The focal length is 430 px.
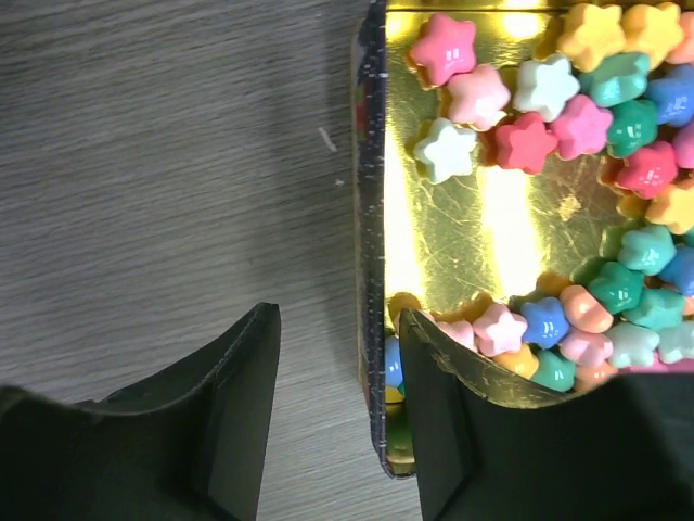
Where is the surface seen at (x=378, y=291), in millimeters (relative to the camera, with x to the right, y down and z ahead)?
(10, 9, 137)

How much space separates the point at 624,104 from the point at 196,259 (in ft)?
0.601

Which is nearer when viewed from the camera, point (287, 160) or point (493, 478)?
point (493, 478)

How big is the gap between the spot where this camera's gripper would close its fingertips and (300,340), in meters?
0.053

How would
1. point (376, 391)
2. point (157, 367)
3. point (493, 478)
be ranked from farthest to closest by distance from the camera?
1. point (157, 367)
2. point (376, 391)
3. point (493, 478)

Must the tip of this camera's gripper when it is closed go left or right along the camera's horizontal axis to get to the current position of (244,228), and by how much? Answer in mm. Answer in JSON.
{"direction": "left", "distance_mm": 40}

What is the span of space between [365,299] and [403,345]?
0.022 m

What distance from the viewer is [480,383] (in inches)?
3.13

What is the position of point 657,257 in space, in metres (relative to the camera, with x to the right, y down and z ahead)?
(0.136, -0.002, 0.184)

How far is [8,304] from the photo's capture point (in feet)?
0.576

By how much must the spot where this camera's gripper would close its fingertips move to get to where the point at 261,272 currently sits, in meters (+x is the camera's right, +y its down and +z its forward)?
(-0.034, -0.014, 0.036)

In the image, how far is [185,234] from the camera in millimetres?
176

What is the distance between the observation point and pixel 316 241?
18.4 centimetres

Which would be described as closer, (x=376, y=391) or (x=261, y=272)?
(x=376, y=391)

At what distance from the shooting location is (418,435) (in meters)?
0.113

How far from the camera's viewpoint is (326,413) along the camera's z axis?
0.208m

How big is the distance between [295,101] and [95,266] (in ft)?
0.350

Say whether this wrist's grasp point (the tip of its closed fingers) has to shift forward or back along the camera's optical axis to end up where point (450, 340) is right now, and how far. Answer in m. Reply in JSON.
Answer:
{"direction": "back", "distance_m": 0.041}

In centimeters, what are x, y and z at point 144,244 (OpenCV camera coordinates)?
(-8.4, -0.7, 17.6)

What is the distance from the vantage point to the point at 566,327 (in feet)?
0.625

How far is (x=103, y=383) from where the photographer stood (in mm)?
190

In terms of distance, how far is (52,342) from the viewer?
18.2cm

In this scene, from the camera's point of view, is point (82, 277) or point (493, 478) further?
point (82, 277)

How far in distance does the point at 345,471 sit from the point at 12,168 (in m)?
0.201

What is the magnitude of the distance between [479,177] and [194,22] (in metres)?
0.127

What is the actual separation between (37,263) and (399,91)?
0.162 meters

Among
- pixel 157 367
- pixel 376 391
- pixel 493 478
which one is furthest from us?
pixel 157 367
